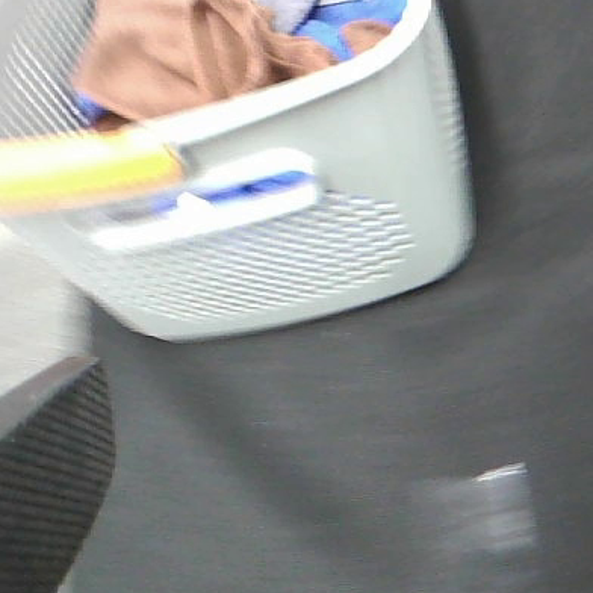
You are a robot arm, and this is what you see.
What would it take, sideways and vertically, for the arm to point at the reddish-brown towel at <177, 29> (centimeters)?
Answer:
left 14 / up 1
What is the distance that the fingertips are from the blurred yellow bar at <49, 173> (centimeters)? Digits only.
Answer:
25
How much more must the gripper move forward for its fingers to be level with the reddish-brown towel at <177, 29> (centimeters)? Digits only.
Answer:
39
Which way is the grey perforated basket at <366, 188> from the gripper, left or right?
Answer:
left
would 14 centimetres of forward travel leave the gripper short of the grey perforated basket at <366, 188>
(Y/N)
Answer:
Y
